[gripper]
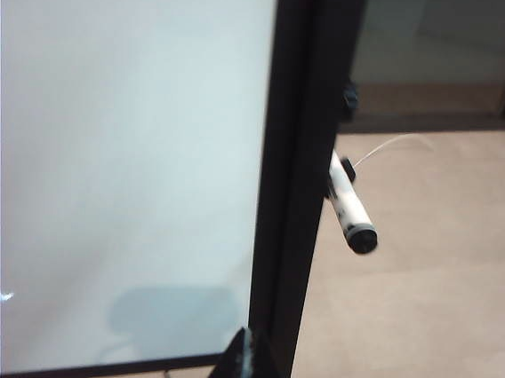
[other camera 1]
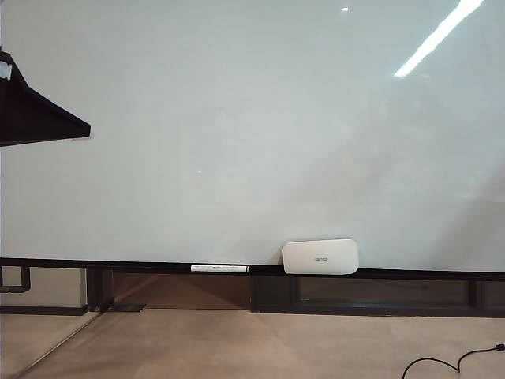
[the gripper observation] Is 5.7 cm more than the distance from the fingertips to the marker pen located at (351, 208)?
no
